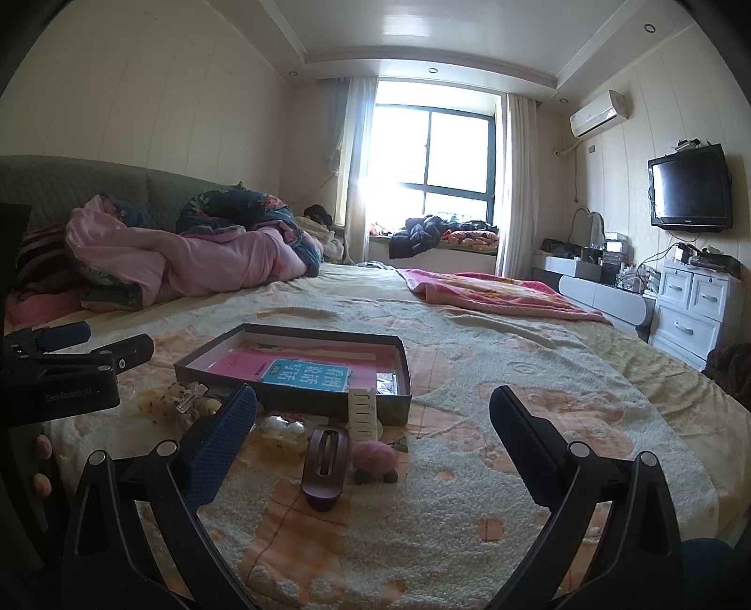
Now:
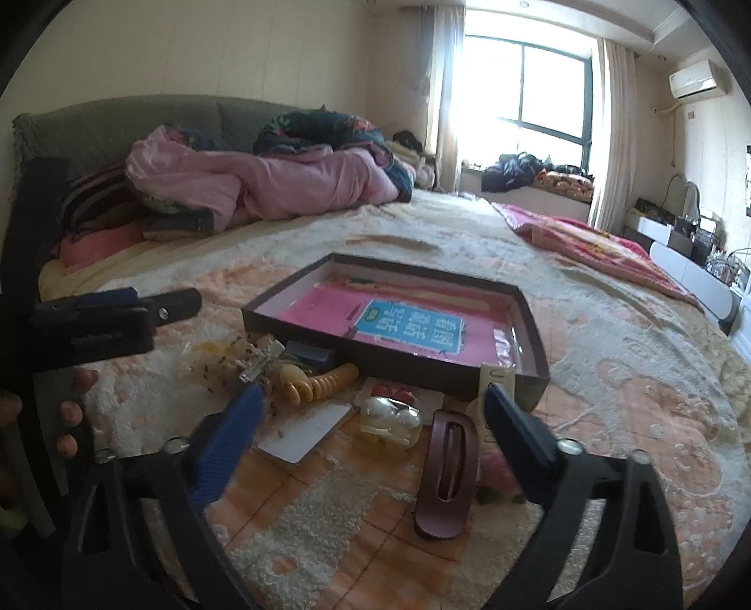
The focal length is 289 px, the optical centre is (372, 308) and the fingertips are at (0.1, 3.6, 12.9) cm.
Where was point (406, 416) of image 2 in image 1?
[294, 427]
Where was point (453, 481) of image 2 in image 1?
[330, 465]
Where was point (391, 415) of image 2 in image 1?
[284, 428]
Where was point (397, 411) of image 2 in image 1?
[288, 424]
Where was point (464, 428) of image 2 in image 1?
[339, 433]
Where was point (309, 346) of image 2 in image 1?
[226, 389]
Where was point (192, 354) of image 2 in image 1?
[137, 398]
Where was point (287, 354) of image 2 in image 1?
[209, 394]
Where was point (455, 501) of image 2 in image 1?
[331, 476]
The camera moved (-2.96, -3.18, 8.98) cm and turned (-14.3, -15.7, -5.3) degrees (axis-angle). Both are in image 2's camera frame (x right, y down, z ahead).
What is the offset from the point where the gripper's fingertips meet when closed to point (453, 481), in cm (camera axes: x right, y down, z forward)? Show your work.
Match in image 1: (330, 465)
Lens distortion: too large to triangulate
Depth ≈ 14.0 cm
Right of the camera ≈ 4.7 cm
Down from the camera ≈ 10.0 cm
Offset = (right, down, depth) − fingertips = (4.7, 10.0, 14.0) − (0.1, 3.6, 12.9) = (4.6, 6.4, 1.1) cm
Would the fingertips close on that exact spot? no
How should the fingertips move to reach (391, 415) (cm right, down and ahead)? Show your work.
Match in image 1: (284, 428)
Lens distortion: too large to triangulate
Depth ≈ 18.1 cm
Right of the camera ≈ 1.3 cm
Down from the camera ≈ 7.1 cm
Offset = (right, down, depth) − fingertips = (1.3, 7.1, 18.1) − (0.1, 3.6, 12.9) = (1.2, 3.5, 5.2) cm
Would the fingertips close on that exact spot? no
